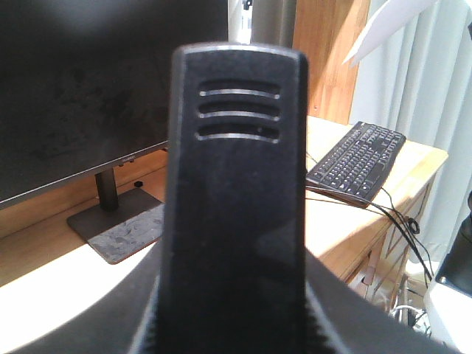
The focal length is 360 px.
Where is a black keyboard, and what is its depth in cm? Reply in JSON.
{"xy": [358, 158], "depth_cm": 93.0}
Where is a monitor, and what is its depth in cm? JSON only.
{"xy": [89, 96], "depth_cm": 56.6}
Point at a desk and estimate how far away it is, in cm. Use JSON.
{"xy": [346, 236], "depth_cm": 69.8}
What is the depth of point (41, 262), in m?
0.660
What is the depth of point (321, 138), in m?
1.091
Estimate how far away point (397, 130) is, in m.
1.521
